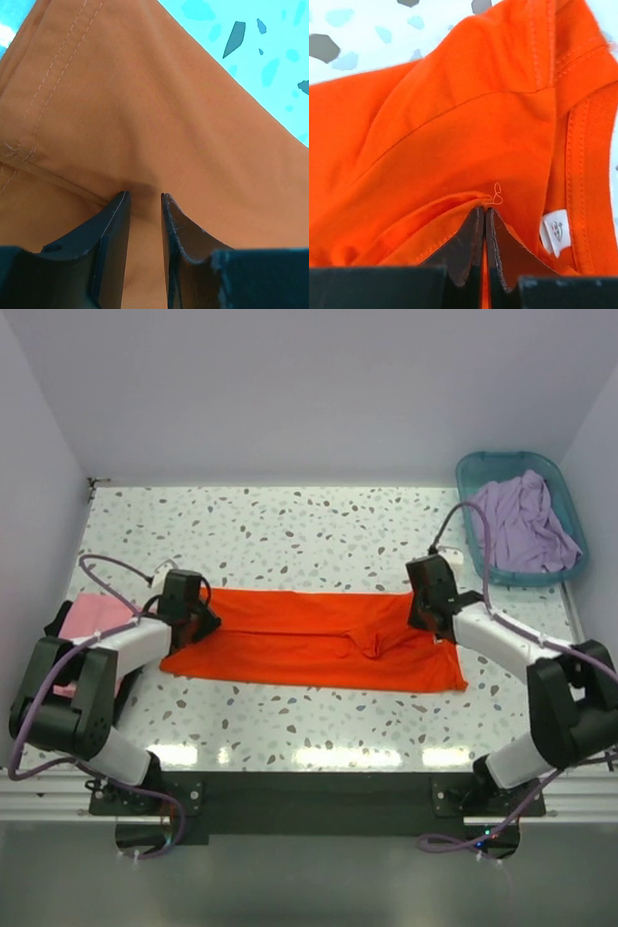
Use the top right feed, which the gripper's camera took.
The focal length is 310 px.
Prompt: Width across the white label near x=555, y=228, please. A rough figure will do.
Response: 0.02m.

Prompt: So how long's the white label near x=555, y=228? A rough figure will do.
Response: 0.03m.

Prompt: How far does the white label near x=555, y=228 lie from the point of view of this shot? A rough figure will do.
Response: 0.19m.

